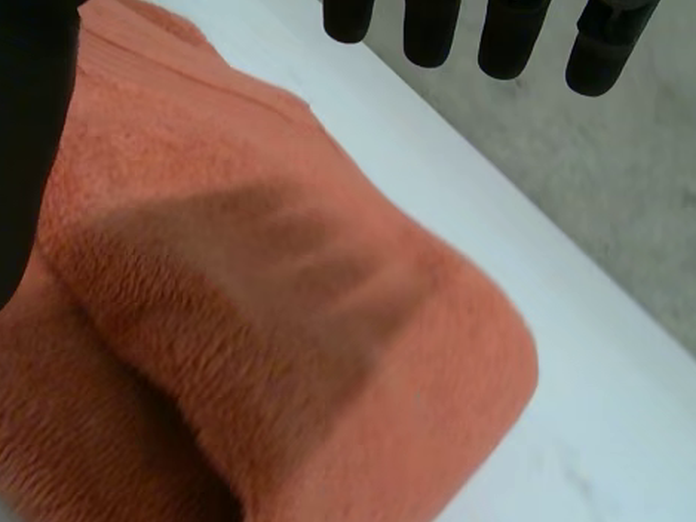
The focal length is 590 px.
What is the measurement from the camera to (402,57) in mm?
659

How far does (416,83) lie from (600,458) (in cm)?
46.1

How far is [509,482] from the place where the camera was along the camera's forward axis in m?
0.252

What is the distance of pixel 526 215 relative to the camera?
582mm

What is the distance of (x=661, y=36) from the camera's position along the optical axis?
21.87 inches

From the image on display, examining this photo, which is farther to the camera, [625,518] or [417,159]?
[417,159]

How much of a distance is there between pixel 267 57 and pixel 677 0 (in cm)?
38.5

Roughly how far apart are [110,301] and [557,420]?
245 mm

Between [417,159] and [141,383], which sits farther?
[417,159]

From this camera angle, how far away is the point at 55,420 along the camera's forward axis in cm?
14.6

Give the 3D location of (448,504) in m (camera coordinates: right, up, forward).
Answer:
(0.037, -0.091, 0.217)

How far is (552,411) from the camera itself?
1.055ft

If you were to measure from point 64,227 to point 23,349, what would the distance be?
1.67 inches

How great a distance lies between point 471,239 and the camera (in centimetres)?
42.8

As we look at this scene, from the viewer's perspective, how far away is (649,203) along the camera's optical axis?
1.962 feet

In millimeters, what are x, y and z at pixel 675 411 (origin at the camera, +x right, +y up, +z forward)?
(250, -115, 453)

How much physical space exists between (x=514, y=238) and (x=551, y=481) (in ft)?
0.857

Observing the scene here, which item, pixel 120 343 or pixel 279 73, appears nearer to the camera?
pixel 120 343

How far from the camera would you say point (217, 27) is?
40.3 centimetres

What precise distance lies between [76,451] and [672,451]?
0.387m

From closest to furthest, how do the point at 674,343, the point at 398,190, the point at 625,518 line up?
the point at 625,518, the point at 398,190, the point at 674,343

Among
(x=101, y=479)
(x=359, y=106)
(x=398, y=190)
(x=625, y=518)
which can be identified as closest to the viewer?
(x=101, y=479)

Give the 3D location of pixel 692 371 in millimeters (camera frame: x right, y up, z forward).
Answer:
(333, -107, 576)
